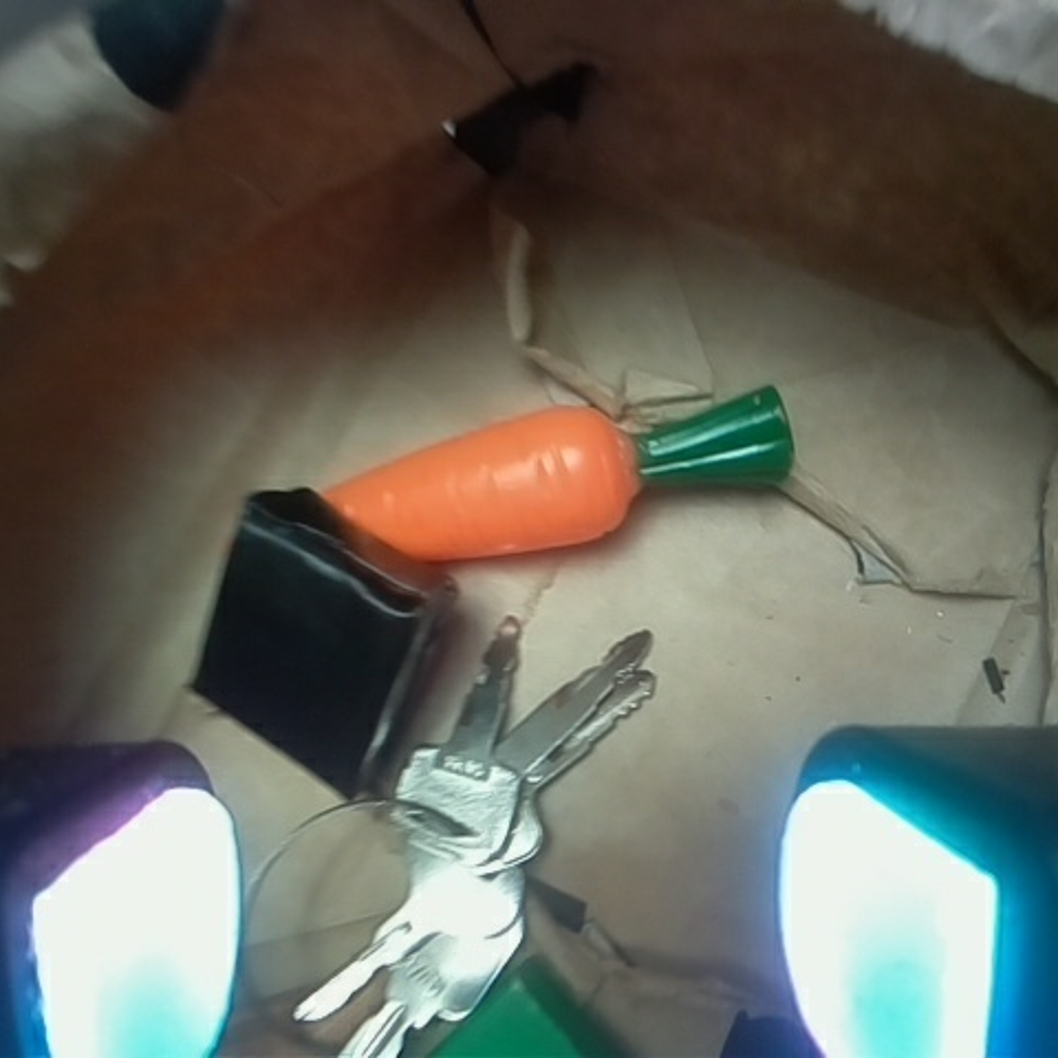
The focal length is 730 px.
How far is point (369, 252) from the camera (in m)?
0.186
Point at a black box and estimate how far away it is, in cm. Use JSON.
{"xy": [311, 640], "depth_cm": 14.4}
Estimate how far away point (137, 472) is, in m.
0.168
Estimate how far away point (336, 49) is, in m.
0.105
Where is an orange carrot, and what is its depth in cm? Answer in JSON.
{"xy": [494, 488], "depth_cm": 15.1}
